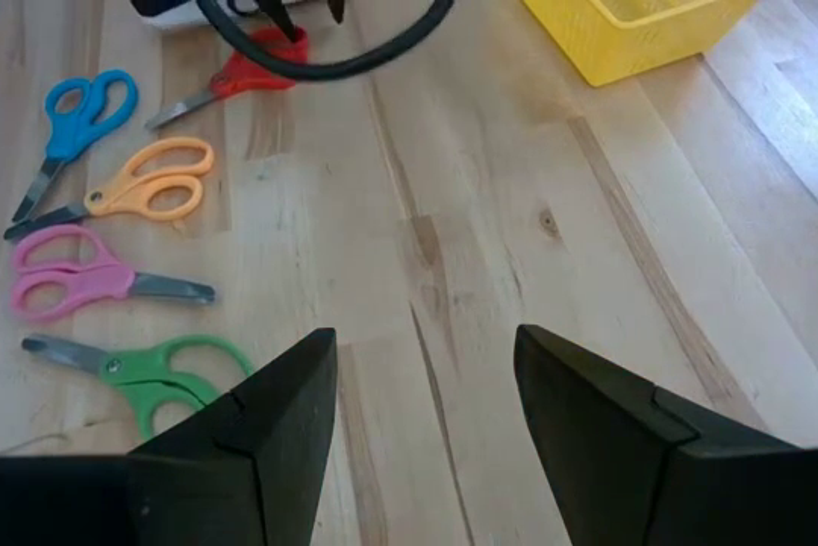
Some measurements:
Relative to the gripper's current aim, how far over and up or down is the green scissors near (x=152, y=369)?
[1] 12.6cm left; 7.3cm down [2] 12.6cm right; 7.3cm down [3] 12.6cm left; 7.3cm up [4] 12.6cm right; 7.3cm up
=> [1]
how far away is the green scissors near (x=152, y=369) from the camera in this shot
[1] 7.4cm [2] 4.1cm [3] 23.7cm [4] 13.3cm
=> [3]
